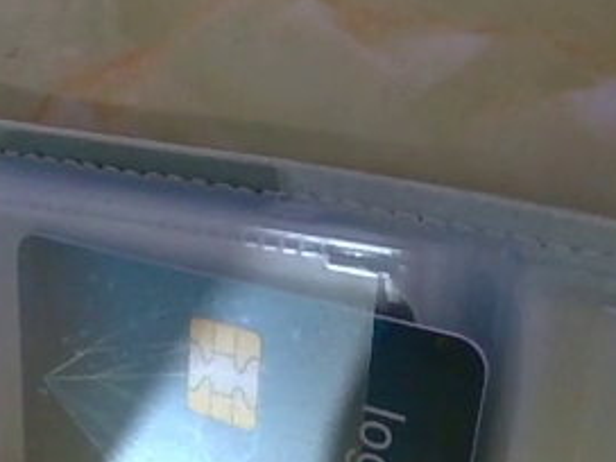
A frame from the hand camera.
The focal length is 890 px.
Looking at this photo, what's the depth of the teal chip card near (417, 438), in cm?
8.3 centimeters
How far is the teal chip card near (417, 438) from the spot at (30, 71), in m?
0.067 meters
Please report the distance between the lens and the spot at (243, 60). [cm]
9.6 centimeters
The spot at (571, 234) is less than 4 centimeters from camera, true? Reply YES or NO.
NO
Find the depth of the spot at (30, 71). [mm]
112 millimeters
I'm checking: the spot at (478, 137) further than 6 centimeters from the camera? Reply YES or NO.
YES
